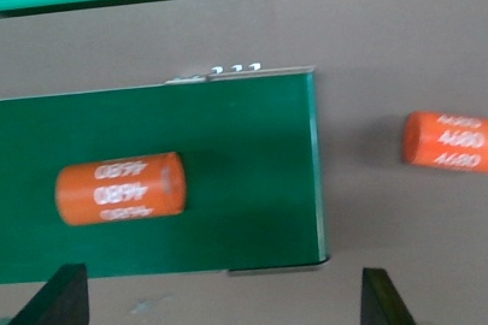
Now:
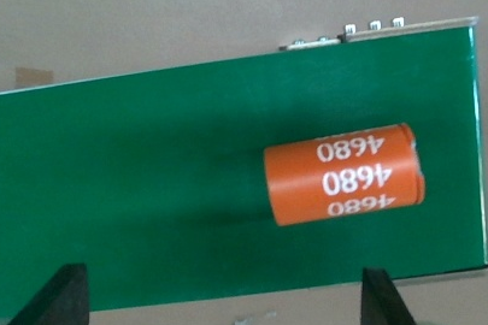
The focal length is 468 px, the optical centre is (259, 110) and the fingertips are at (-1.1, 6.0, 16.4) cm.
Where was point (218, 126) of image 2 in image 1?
[114, 141]
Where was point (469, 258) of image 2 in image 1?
[307, 255]
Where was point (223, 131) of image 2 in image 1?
[118, 145]
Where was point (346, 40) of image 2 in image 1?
[209, 79]
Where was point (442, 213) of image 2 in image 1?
[289, 218]
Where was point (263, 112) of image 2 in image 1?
[147, 131]
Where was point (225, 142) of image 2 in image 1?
[119, 153]
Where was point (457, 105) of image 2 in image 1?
[297, 134]
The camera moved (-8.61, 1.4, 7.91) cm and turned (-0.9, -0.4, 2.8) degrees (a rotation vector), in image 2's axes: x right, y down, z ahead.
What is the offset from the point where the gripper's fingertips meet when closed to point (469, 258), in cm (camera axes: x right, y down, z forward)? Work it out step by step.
Same point in image 1: (307, 255)
Lens distortion: small
With the camera's turn undone = (307, 255) rotated by (0.9, 0.4, -2.8) degrees = (317, 245)
Shift in x = 317 - 469 = -152 px
Pixels from centre = 317 - 259 = 58 px
Depth = (focal length × move right - pixels from centre × move ahead) / shift = (468 × (-8.61) - 58 × 7.91) / (-152) = (-4029.48 - 458.78) / (-152) = -4488.26 / (-152) = 29.5 cm
Right of the camera = (x - centre x) × depth / focal length = (469 - 259) × 29.5 / 468 = 13.2 cm
Down from the camera = (y - centre y) × depth / focal length = (258 - 110) × 29.5 / 468 = 9.3 cm
From the fingertips = (right, down, depth) - fingertips = (13.2, 9.3, 29.5) - (-1.1, 6.0, 16.4) = (14.3, 3.3, 13.1) cm
Between the fingers? no
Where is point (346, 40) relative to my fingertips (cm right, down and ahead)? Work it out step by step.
Same point in image 1: (209, 79)
Lens distortion: small
With the camera's turn undone = (209, 79) rotated by (0.9, 0.4, -2.8) degrees = (211, 74)
Shift in x = 211 - 346 = -135 px
Pixels from centre = 211 - 259 = -48 px
Depth = (focal length × move right - pixels from centre × move ahead) / shift = (468 × (-8.61) - (-48) × 7.91) / (-135) = (-4029.48 - (-379.68)) / (-135) = -3649.8 / (-135) = 27.0 cm
Right of the camera = (x - centre x) × depth / focal length = (346 - 259) × 27.0 / 468 = 5.0 cm
Down from the camera = (y - centre y) × depth / focal length = (40 - 110) × 27.0 / 468 = -4.0 cm
From the fingertips = (right, down, depth) - fingertips = (5.0, -4.0, 27.0) - (-1.1, 6.0, 16.4) = (6.1, -10.0, 10.6) cm
Between the fingers? no
